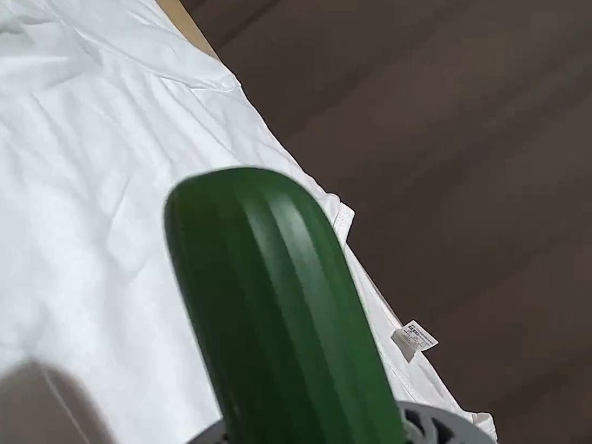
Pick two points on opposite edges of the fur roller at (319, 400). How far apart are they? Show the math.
Physical span ≈ 3.0 cm
Edge pixels: (226, 432), (386, 377)
Span in the image = √((386 - 226)² + (432 - 377)²) = 169 px
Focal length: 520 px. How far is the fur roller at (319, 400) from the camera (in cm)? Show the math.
Distance = focal length · physical span / span in the image = 520 · 3.0 / 169 = 9.2 cm
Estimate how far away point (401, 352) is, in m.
0.384
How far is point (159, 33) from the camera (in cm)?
31.0
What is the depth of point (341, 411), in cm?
8.9
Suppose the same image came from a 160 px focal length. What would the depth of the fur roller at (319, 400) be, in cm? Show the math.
Distance = focal length · physical span / span in the image = 160 · 3.0 / 169 = 2.8 cm
